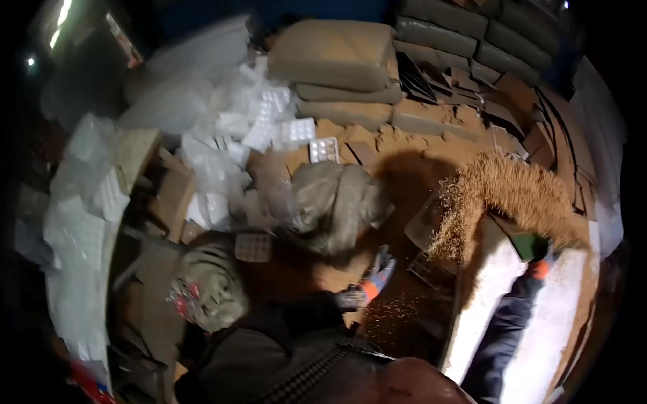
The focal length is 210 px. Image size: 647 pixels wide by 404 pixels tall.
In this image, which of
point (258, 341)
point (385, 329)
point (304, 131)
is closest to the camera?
point (258, 341)

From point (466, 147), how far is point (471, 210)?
1.050 metres

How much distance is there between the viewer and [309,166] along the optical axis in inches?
50.04

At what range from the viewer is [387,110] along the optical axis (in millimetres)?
1339

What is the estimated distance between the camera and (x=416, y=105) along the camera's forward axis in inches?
49.39

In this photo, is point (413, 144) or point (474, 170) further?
point (413, 144)

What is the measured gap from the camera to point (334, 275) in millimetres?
1219

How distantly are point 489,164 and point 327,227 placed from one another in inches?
34.61

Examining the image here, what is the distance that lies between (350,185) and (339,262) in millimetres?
440

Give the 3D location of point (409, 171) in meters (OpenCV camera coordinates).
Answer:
(0.636, -0.217, 1.470)

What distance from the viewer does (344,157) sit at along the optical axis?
54.52 inches

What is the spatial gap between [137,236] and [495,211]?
5.622ft

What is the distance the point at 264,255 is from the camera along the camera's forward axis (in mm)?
1317

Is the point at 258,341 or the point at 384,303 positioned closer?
the point at 258,341

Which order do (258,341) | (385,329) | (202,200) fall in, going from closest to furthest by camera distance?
(258,341) < (385,329) < (202,200)

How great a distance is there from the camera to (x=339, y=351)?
0.813ft

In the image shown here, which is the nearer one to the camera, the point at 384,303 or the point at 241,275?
the point at 384,303

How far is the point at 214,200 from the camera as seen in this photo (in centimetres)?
119.7

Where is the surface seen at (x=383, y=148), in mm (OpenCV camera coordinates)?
(421, -371, 1432)

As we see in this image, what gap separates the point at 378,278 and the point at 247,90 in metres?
1.716

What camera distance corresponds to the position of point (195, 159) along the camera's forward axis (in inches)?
48.51

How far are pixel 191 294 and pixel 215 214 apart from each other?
20.42 inches

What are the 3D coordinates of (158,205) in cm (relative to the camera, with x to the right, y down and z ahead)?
(-156.6, 5.2, 160.2)
